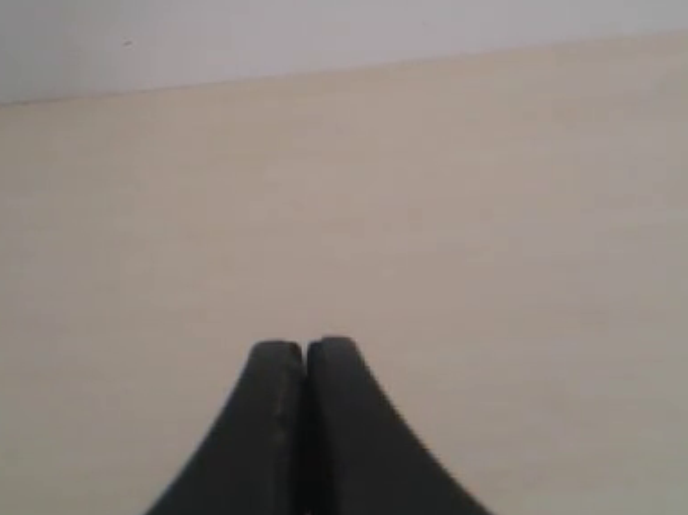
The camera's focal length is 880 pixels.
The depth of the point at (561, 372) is 40.3 cm.
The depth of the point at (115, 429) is 39.3 cm.
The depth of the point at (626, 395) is 39.0 cm.
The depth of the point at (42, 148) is 62.9 cm.
